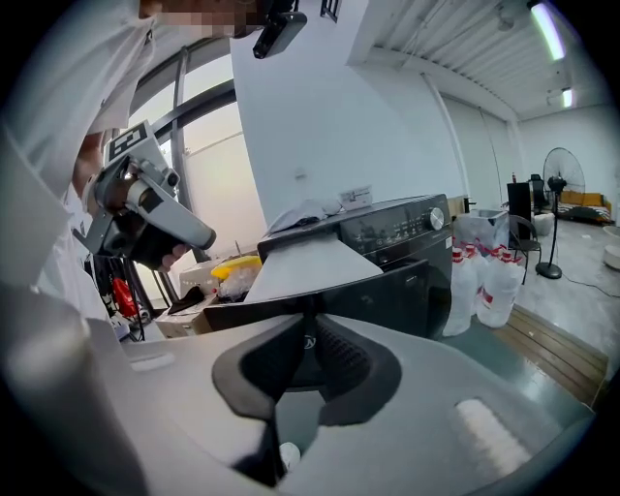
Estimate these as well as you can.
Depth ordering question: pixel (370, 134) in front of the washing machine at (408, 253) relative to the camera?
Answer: No
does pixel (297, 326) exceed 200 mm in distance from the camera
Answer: No
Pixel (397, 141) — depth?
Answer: 107.3 cm
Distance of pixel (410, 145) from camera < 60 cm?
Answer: No
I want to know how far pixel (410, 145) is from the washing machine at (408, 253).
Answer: 140.1 cm
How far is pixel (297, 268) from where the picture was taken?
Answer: 21.8 cm
